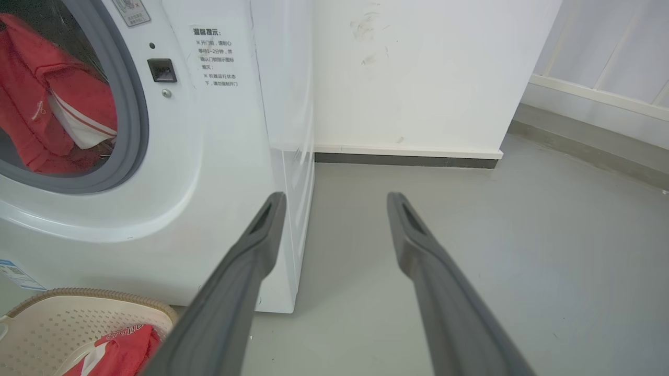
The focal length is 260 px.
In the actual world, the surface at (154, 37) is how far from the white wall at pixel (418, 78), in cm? approximately 75.3 cm
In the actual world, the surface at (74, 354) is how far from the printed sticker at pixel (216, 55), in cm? approximately 62.4 cm
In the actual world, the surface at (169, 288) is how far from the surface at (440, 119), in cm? approximately 89.4 cm
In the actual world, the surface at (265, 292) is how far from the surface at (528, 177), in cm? approximately 101.1 cm
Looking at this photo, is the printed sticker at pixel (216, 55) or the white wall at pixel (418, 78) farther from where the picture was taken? the white wall
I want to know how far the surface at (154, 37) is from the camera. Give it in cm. approximately 23.2 cm
